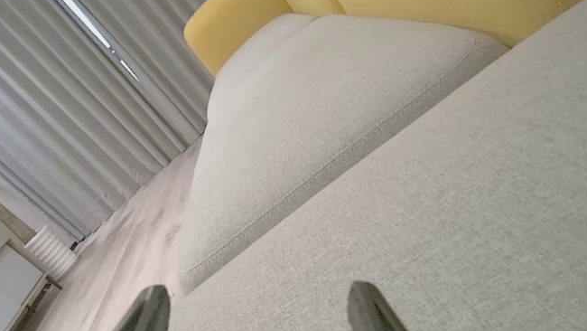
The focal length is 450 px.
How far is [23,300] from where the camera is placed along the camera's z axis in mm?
2488

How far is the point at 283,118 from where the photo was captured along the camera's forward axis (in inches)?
30.69

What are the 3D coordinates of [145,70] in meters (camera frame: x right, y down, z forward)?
(-1.132, -0.718, 3.543)

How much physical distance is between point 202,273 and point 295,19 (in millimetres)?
1515

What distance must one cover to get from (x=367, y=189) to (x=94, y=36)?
3.552m

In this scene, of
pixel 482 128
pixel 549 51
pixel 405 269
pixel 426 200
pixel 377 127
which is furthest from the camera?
pixel 377 127

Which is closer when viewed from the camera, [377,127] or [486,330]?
[486,330]

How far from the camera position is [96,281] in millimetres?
2385

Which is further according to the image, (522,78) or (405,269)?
(522,78)

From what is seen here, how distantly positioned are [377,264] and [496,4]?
0.467 m

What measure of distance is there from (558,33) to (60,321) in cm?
255.6

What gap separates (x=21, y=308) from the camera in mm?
2426

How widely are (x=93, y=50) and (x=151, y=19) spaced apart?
49.7 cm

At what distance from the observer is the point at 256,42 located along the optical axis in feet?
7.425

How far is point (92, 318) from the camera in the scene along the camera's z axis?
1905mm

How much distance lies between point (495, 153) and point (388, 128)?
29.6 cm

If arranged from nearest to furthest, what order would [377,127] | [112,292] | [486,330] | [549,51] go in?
1. [486,330]
2. [549,51]
3. [377,127]
4. [112,292]

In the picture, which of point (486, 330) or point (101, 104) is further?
point (101, 104)

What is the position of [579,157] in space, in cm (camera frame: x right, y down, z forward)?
(14.9, -0.3, 25.0)

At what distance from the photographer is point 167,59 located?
11.614ft

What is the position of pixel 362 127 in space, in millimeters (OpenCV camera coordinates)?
(87, -45, 607)

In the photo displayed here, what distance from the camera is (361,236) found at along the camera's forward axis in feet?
1.025

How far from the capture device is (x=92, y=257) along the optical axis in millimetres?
2920
